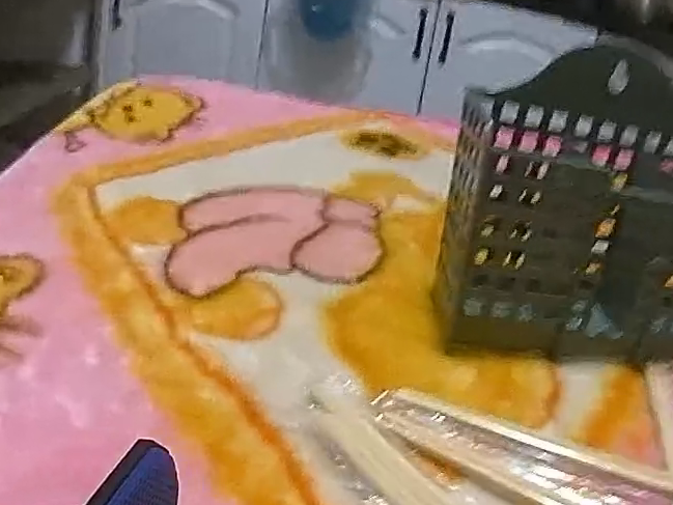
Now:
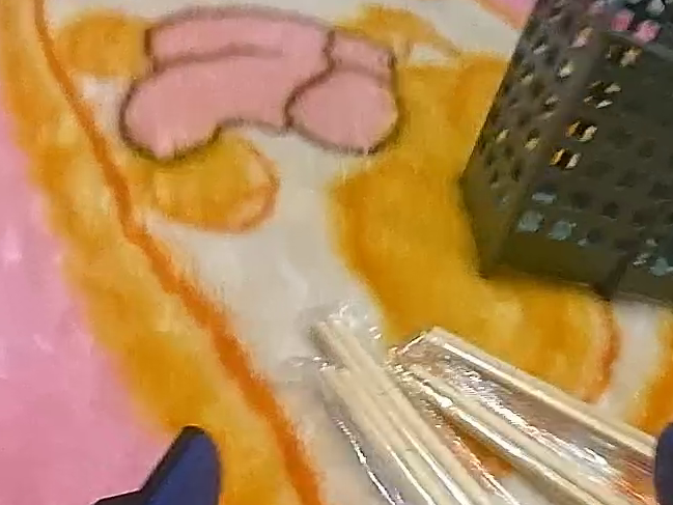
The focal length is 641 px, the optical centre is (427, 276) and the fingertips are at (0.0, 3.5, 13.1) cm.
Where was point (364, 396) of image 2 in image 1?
[348, 432]
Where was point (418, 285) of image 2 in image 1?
[391, 362]
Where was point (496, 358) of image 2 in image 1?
[451, 404]
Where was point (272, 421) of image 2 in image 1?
[279, 448]
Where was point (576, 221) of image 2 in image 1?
[509, 301]
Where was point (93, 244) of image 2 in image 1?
[150, 350]
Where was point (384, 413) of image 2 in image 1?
[362, 442]
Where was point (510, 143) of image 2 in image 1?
[450, 253]
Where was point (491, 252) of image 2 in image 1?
[447, 335]
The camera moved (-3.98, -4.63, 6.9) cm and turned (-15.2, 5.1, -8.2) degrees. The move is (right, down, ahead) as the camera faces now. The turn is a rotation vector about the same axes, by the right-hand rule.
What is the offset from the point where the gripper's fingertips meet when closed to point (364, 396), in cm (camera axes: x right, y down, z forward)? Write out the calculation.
Same point in image 1: (348, 432)
Lens distortion: small
Corrected for the turn = (348, 432) rotated by (15.2, -5.1, 8.2) degrees = (283, 244)
Disparity in y = 244 - 396 = -152 px
Pixels from centre = 244 - 276 = -32 px
Depth = (focal length * move down - pixels from centre * move ahead) / disparity = (641 * (-4.63) - (-32) * 6.9) / (-152) = (-2967.83 - (-220.8)) / (-152) = -2747.03 / (-152) = 18.1 cm
Right of the camera = (x - centre x) * depth / focal length = (364 - 427) * 18.1 / 641 = -1.8 cm
Down from the camera = (y - centre y) * depth / focal length = (396 - 276) * 18.1 / 641 = 3.4 cm
Offset = (right, down, depth) - fingertips = (-1.8, 3.4, 18.1) - (0.0, 3.5, 13.1) = (-1.8, -0.1, 5.0) cm
Would the fingertips close on that exact spot? no
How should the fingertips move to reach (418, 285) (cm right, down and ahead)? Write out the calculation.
Same point in image 1: (391, 362)
Lens distortion: small
Corrected for the turn = (391, 362) rotated by (15.2, -5.1, 8.2) degrees = (333, 181)
Disparity in y = 181 - 285 = -104 px
Pixels from centre = 181 - 276 = -95 px
Depth = (focal length * move down - pixels from centre * move ahead) / disparity = (641 * (-4.63) - (-95) * 6.9) / (-104) = (-2967.83 - (-655.5)) / (-104) = -2312.33 / (-104) = 22.2 cm
Right of the camera = (x - centre x) * depth / focal length = (418 - 427) * 22.2 / 641 = -0.3 cm
Down from the camera = (y - centre y) * depth / focal length = (285 - 276) * 22.2 / 641 = 0.3 cm
Offset = (right, down, depth) - fingertips = (-0.3, 0.3, 22.2) - (0.0, 3.5, 13.1) = (-0.3, -3.2, 9.1) cm
Would the fingertips close on that exact spot? no
